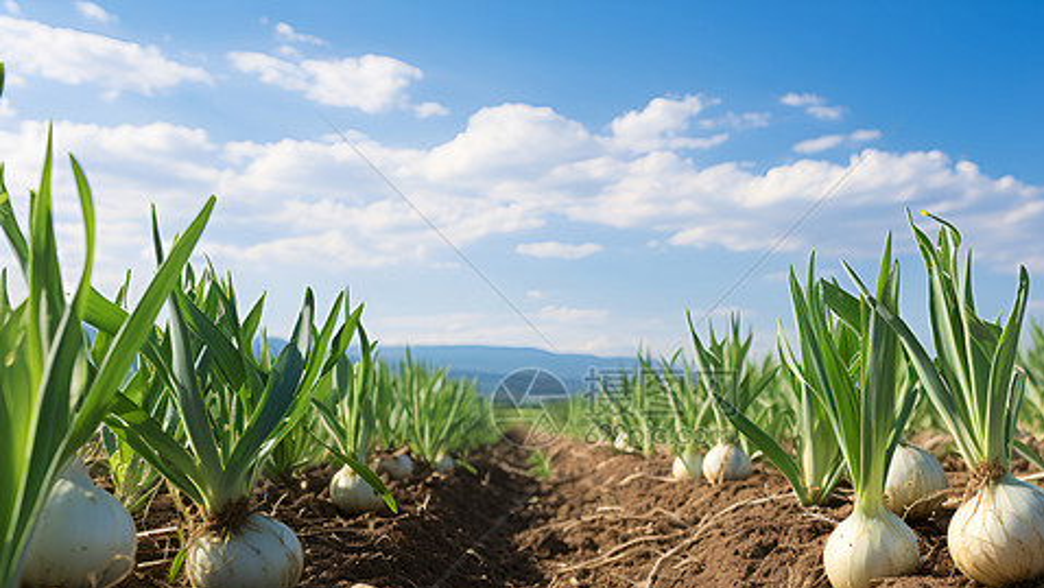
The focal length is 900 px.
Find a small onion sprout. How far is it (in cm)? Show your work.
Position in the image: (981, 422)
Opposite edges: (942, 221), (1021, 580)
Size in the image = √((1021 - 942)² + (580 - 221)²) = 368 px
Actual size ≈ 26.8 cm
Distance from the camera = focal length · actual size / size in the image = 900 · 26.8 / 368 = 65.5 cm
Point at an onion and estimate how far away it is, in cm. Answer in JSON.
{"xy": [79, 538], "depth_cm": 56.5}
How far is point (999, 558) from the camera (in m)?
0.62
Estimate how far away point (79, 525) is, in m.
0.57
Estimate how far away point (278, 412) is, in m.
0.69
